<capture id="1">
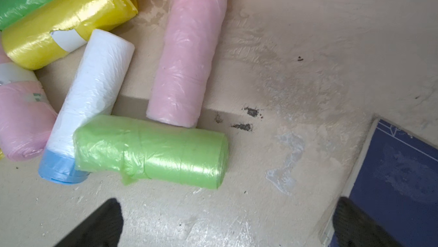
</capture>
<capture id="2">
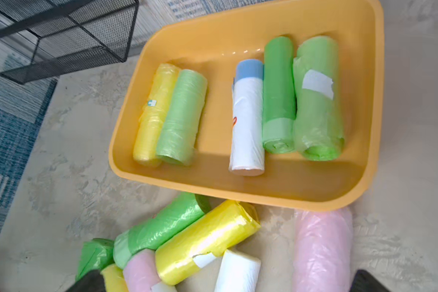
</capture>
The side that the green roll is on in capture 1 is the left.
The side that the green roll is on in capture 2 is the right.
